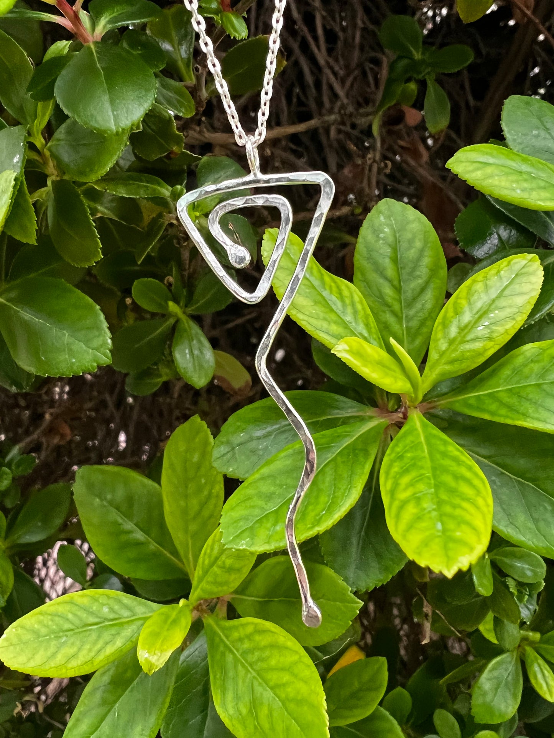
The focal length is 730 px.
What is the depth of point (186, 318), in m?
0.18
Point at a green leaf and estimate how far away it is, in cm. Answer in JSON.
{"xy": [281, 485], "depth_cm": 12.6}
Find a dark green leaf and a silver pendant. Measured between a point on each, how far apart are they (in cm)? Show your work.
Dark green leaf: at (287, 603), depth ≈ 14.7 cm
Silver pendant: at (280, 314), depth ≈ 11.5 cm
Gap in the image plane ≈ 5.6 cm
Depth gap = 14.7 − 11.5 = 3.2 cm
Straight-line distance = √(gap in the image plane² + depth gap²) = √(5.6² + 3.2²) = 6.4 cm
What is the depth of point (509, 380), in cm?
12.8
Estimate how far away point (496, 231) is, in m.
0.16
